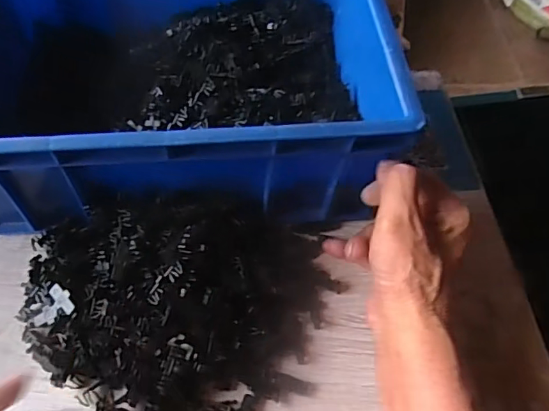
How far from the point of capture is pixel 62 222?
1.273 ft

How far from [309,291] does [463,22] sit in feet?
5.71

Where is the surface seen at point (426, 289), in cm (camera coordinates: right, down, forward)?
(9.0, 5.1, 31.9)

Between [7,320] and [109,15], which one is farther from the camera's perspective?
[109,15]

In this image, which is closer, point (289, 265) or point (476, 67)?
point (289, 265)

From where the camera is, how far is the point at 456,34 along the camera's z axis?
1827 millimetres

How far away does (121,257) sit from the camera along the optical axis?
0.35 meters

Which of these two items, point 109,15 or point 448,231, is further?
point 109,15

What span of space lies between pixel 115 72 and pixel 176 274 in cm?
47.6

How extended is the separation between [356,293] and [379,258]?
0.08 meters

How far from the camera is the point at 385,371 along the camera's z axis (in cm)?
32.9

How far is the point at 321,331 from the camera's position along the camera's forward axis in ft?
1.26

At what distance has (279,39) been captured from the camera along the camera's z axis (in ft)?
1.59

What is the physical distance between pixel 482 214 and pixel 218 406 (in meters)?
0.27

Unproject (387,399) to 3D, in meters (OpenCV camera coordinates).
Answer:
(0.068, 0.121, 0.326)

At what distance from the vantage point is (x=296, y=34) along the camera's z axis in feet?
1.57

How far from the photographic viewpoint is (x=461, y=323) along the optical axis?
1.315 ft

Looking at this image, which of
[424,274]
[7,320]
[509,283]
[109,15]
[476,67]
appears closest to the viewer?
[424,274]

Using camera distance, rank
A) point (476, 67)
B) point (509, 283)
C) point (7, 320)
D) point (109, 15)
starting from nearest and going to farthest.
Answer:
point (7, 320) → point (509, 283) → point (109, 15) → point (476, 67)

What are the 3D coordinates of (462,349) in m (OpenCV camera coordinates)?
(0.135, 0.106, 0.392)

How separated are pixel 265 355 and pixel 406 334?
0.341ft

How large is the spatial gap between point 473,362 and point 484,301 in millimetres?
49

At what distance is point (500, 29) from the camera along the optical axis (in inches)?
71.16
